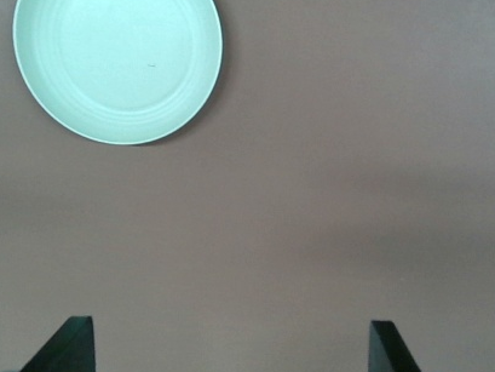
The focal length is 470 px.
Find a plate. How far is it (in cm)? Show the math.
Location: (120, 44)
Edge pixels: (13, 38), (222, 38)
Size in pixels = 222 − 13 = 209 px
Actual size ≈ 22.7 cm
Distance from the camera = focal length × actual size / size in pixels = 470 × 22.7 / 209 = 51.0 cm
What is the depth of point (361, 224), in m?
0.583
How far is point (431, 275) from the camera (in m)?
0.598
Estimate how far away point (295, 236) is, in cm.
58.5
